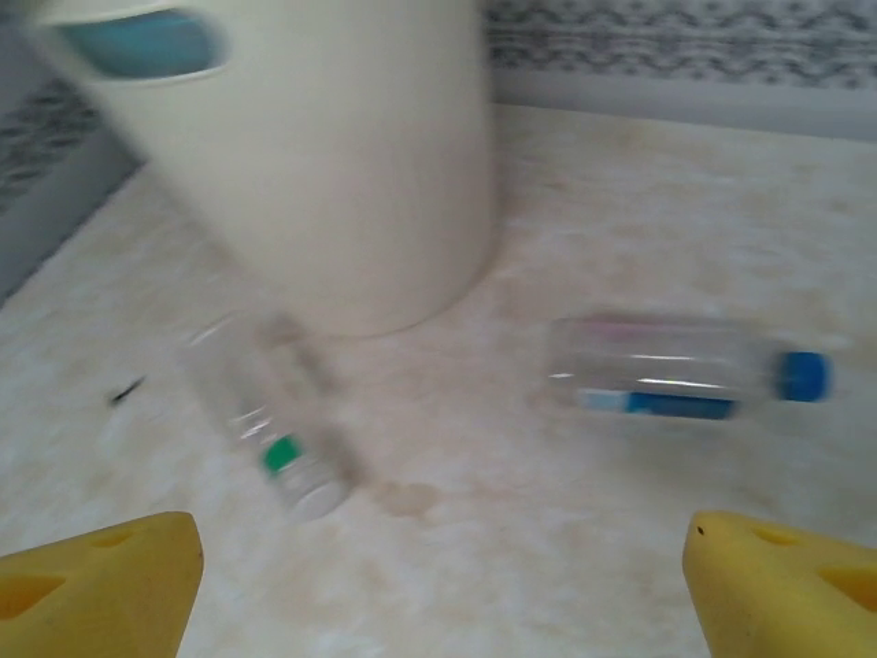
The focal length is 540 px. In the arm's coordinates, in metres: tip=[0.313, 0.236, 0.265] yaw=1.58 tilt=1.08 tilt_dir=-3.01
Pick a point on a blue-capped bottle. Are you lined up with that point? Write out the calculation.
Blue-capped bottle: at (685, 374)
Spot straight below the gripper: (539, 656)
Offset right in the picture ≈ 0.120 m
Offset up in the picture ≈ 0.166 m
Picture right, in the arm's axes = (cos(yaw), sin(yaw)) = (cos(1.58), sin(1.58)) = (-0.009, 1.000)
Picture up, in the arm's axes = (-sin(yaw), cos(yaw)) = (-1.000, -0.009)
Move = offset right × picture right + offset up × picture up = 0.120 × (-0.009, 1.000) + 0.166 × (-1.000, -0.009) = (-0.167, 0.119) m
Goal = tip + move = (0.313, 0.236) + (-0.167, 0.119) = (0.146, 0.355) m
Distance to move = √((-0.167)² + 0.119²) = 0.205 m
Lined up (within 0.02 m)? 0.205 ≥ 0.02, so no
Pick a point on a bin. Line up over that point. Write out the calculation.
Bin: at (343, 151)
Spot straight below the gripper: (539, 656)
Offset right in the picture ≈ -0.067 m
Offset up in the picture ≈ 0.223 m
Picture right, in the arm's axes = (cos(yaw), sin(yaw)) = (cos(1.58), sin(1.58)) = (-0.009, 1.000)
Picture up, in the arm's axes = (-sin(yaw), cos(yaw)) = (-1.000, -0.009)
Move = offset right × picture right + offset up × picture up = -0.067 × (-0.009, 1.000) + 0.223 × (-1.000, -0.009) = (-0.222, -0.069) m
Goal = tip + move = (0.313, 0.236) + (-0.222, -0.069) = (0.091, 0.167) m
Distance to move = √((-0.222)² + (-0.069)²) = 0.232 m
Lined up before the move (within 0.02 m)? 0.232 ≥ 0.02, so no
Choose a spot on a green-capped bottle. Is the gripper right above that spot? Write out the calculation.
Green-capped bottle: at (267, 418)
Spot straight below the gripper: (539, 656)
Offset right in the picture ≈ -0.163 m
Offset up in the picture ≈ 0.139 m
Picture right, in the arm's axes = (cos(yaw), sin(yaw)) = (cos(1.58), sin(1.58)) = (-0.009, 1.000)
Picture up, in the arm's axes = (-sin(yaw), cos(yaw)) = (-1.000, -0.009)
Move = offset right × picture right + offset up × picture up = -0.163 × (-0.009, 1.000) + 0.139 × (-1.000, -0.009) = (-0.138, -0.164) m
Goal = tip + move = (0.313, 0.236) + (-0.138, -0.164) = (0.175, 0.072) m
Distance to move = √((-0.138)² + (-0.164)²) = 0.214 m
Lined up (within 0.02 m)? 0.214 ≥ 0.02, so no
